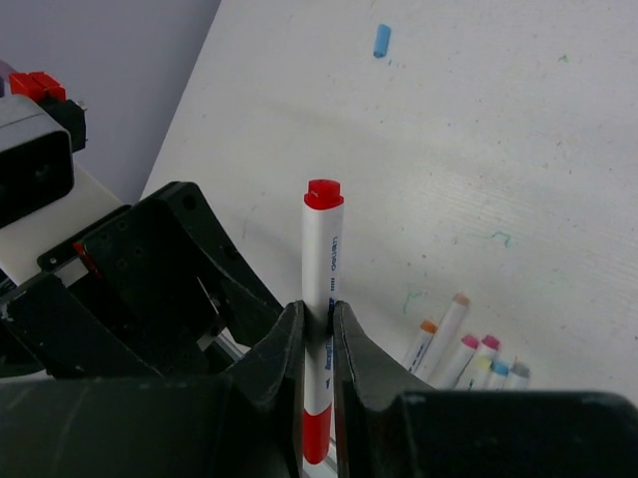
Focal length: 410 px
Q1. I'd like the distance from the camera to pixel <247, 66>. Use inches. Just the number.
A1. 21.9

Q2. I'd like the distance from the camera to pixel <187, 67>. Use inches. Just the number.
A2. 26.7

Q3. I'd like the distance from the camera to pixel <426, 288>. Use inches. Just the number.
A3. 13.6

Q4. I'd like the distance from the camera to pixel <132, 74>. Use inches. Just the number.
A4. 24.7

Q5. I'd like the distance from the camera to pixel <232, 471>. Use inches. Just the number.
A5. 1.3

